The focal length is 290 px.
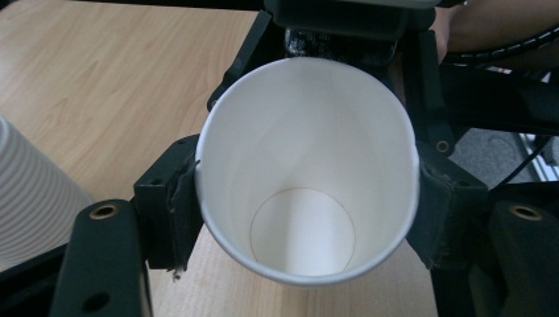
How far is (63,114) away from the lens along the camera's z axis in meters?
0.313

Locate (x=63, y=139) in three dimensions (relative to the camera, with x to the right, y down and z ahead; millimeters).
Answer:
(-222, -20, 292)

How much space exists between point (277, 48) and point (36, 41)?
43.6 cm

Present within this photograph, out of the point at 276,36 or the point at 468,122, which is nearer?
the point at 276,36

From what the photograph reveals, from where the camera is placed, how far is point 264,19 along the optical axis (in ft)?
0.441

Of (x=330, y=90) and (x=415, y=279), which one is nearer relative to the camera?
(x=330, y=90)

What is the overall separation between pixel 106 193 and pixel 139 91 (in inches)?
5.33

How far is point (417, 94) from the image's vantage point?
0.415 feet

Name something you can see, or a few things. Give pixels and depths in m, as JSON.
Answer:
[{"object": "white paper cup", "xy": [306, 164], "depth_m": 0.146}]

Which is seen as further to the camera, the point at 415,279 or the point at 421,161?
the point at 415,279

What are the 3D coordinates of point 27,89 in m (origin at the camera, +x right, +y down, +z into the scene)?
(-0.300, -0.083, 0.337)

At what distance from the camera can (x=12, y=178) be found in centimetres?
16.9

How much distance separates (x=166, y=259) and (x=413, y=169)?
0.252 feet

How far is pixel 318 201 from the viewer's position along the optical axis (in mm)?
154

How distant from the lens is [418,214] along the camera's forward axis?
0.087m

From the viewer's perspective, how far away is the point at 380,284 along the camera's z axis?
8.25 inches

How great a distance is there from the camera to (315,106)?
0.391 feet

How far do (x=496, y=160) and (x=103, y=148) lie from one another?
1.198m
